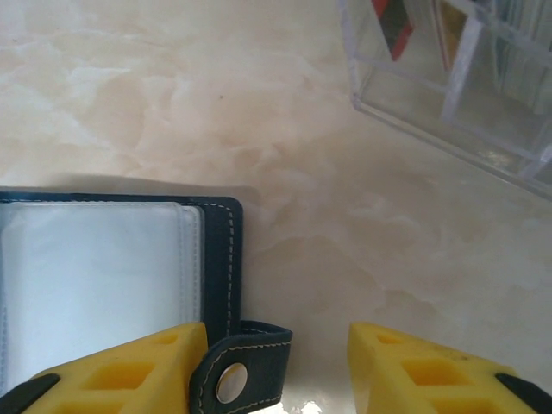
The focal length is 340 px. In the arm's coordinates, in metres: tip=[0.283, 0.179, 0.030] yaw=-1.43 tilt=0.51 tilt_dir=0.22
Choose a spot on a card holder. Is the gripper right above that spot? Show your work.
Card holder: pixel (104, 271)
Going straight down, the gripper lands at: (279, 333)
Error right in the picture ≈ -0.056 m
Error up in the picture ≈ 0.017 m
Picture right, in the arm's axes = (cos(yaw), sin(yaw)) = (cos(-1.43), sin(-1.43)) = (0.140, -0.990)
Picture up, in the arm's axes = (-sin(yaw), cos(yaw)) = (0.990, 0.140)
Move = error right × picture right + error up × picture up = -0.056 × (0.140, -0.990) + 0.017 × (0.990, 0.140) = (0.009, 0.058) m
Goal = tip + move = (0.283, 0.179) + (0.009, 0.058) = (0.292, 0.237) m
Distance to move = √(0.009² + 0.058²) = 0.059 m
Lined up (within 0.02 m)? 0.059 ≥ 0.02, so no
